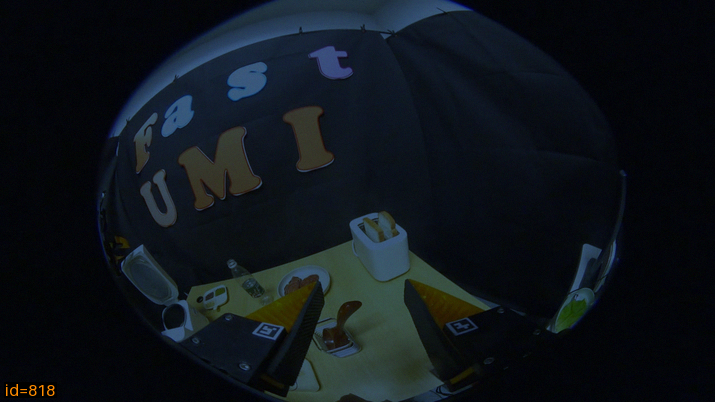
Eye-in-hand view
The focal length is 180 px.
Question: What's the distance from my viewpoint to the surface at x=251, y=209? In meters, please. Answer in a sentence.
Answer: The camera is separated from the surface at x=251, y=209 by 0.648 m.

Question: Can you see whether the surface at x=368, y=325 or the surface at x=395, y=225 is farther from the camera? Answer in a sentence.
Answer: Of the pair the surface at x=368, y=325 and the surface at x=395, y=225, the one farther out is the surface at x=395, y=225.

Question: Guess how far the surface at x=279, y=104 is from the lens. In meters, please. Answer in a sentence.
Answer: Along the camera's viewing axis, the surface at x=279, y=104 is 0.564 m out.

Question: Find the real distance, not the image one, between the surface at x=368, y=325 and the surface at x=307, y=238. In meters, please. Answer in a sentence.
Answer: Measured in 3D, the distance from the surface at x=368, y=325 to the surface at x=307, y=238 is 0.522 m.

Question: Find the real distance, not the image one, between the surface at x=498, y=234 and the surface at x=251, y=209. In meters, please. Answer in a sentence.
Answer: The estimated distance from the surface at x=251, y=209 to the surface at x=498, y=234 is 1.034 m.

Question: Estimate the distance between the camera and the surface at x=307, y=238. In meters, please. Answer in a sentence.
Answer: The surface at x=307, y=238 lies at roughly 0.774 m from the camera.

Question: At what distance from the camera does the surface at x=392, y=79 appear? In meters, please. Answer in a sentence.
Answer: The camera is separated from the surface at x=392, y=79 by 0.669 m.

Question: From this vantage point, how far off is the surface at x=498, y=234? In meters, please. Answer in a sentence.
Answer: The estimated depth of the surface at x=498, y=234 from the camera is 0.571 m.

